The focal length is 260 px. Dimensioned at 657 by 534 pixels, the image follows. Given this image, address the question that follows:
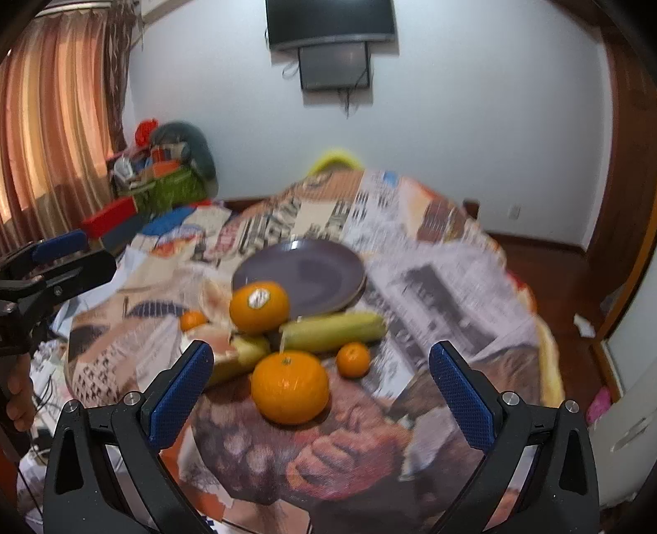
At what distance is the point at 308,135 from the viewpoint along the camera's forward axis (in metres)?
1.442

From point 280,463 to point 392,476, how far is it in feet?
0.286

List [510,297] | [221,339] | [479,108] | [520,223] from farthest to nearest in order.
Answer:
[520,223], [479,108], [510,297], [221,339]

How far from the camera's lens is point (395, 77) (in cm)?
114.0

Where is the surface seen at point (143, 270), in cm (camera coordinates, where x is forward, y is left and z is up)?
(45.1, 40.1, -0.5)

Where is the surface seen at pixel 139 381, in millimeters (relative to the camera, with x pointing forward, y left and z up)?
(211, 214, -129)

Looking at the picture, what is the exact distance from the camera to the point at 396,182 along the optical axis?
72.0 cm

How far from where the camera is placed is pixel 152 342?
26.1 cm

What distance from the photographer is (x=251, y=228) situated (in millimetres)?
536

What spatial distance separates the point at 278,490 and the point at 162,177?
5.645 ft

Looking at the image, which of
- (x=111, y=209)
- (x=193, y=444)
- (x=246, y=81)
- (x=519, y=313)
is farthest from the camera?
(x=246, y=81)

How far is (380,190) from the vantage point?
68.5 centimetres

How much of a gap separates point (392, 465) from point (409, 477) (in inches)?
0.68

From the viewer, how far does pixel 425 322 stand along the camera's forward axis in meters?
0.293

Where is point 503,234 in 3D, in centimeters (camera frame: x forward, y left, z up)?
(152.8, -125.7, 23.9)

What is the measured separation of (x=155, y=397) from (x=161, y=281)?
0.443 meters

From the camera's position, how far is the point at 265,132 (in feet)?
4.797

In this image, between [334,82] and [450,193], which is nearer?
[334,82]

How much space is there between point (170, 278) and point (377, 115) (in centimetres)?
139.9

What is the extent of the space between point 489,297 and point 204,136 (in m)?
1.906

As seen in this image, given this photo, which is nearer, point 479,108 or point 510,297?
point 510,297

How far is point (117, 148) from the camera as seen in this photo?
137.4cm

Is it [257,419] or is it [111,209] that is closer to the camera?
[257,419]
